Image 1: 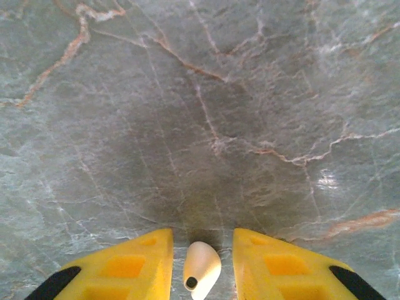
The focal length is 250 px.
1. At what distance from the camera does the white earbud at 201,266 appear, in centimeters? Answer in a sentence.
The z-distance from the camera to the white earbud at 201,266 is 8.7 cm.
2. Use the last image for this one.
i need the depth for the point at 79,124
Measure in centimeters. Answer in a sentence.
Seen from the camera, the point at 79,124 lies at a depth of 8.3 cm.
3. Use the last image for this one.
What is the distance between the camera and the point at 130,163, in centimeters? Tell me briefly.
The point at 130,163 sits 8.7 cm from the camera.
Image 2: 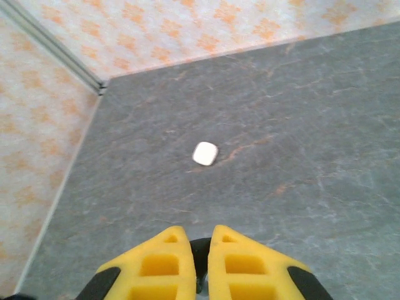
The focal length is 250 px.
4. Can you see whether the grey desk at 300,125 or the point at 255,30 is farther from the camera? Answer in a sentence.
Of the grey desk at 300,125 and the point at 255,30, the one with the larger depth is the point at 255,30.
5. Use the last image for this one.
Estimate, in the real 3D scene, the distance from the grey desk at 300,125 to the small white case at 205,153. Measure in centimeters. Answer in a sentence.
The vector from the grey desk at 300,125 to the small white case at 205,153 has a length of 18.3 cm.
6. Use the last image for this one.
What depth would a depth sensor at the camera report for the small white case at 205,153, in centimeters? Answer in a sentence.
The small white case at 205,153 lies at roughly 47.7 cm from the camera.
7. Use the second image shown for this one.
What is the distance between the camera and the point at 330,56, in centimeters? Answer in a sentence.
The estimated depth of the point at 330,56 from the camera is 48.4 cm.
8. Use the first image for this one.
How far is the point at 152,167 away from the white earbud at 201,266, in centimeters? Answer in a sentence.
The distance separating the point at 152,167 and the white earbud at 201,266 is roughly 3.9 cm.
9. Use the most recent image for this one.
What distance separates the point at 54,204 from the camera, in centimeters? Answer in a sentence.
The estimated depth of the point at 54,204 from the camera is 62.1 cm.
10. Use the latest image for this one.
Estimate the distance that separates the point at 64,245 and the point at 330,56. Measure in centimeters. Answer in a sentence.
Between the point at 64,245 and the point at 330,56, the distance is 69.3 cm.
